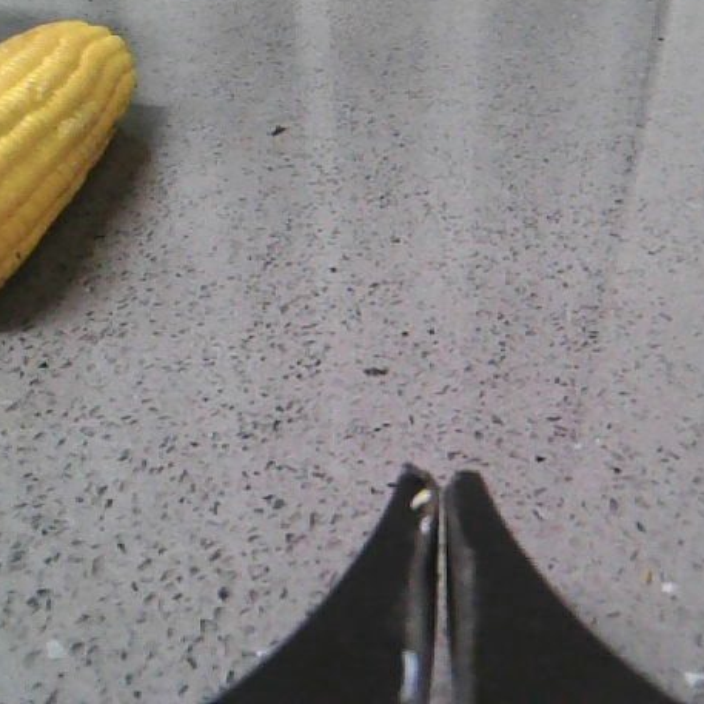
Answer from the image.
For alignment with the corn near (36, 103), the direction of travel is left.
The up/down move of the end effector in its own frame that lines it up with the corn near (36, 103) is 5.1 cm up.
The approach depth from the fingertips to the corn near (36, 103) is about 14.2 cm.
